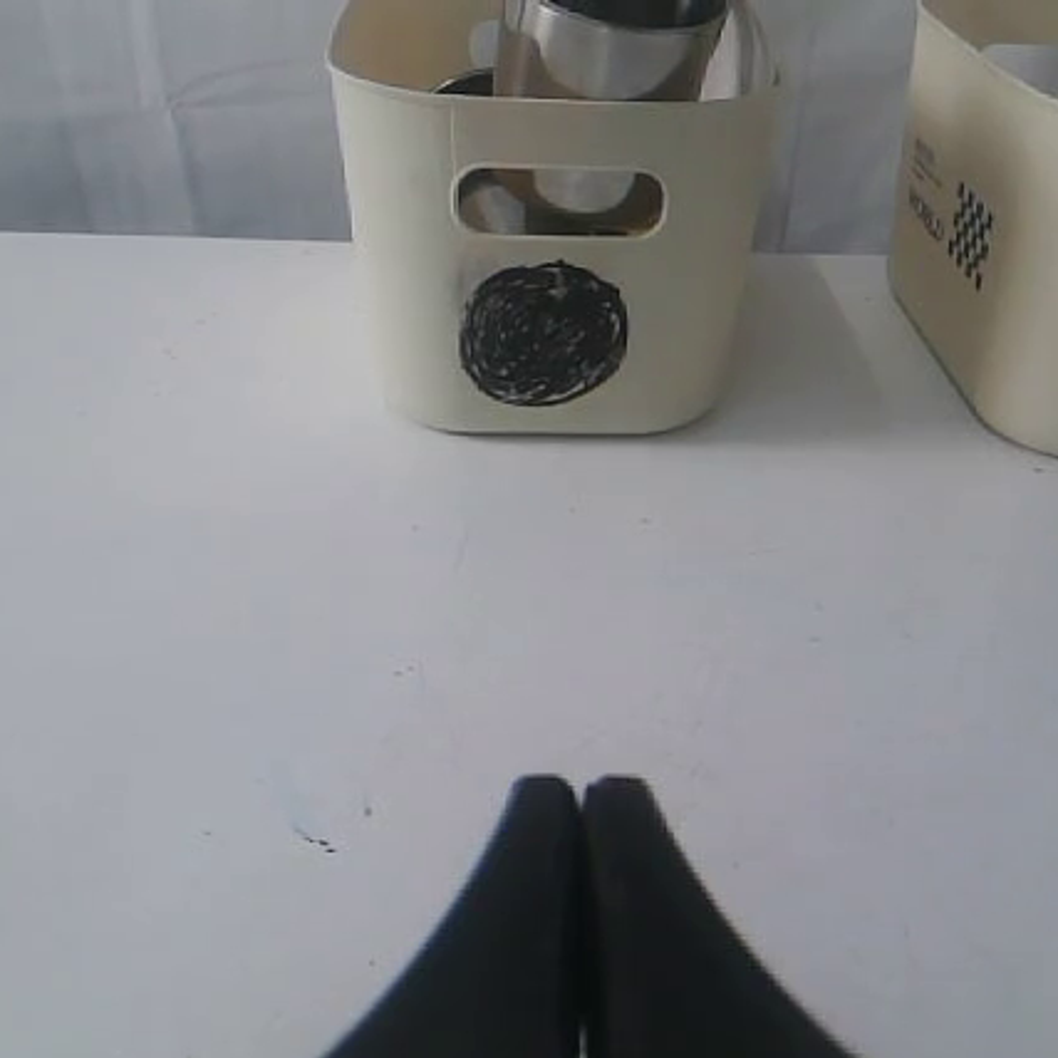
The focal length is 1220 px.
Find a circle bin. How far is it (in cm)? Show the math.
Pixel: (509, 333)
Opposite edges: (353, 216), (756, 216)
Apparent size = 756 − 353 = 403 px
Real size ≈ 15.5 cm
Distance from the camera = focal length × real size ÷ apparent size = 1220 × 15.5 ÷ 403 = 46.9 cm
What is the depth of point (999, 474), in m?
0.508
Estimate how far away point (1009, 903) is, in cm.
32.3
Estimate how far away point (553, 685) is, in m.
0.387
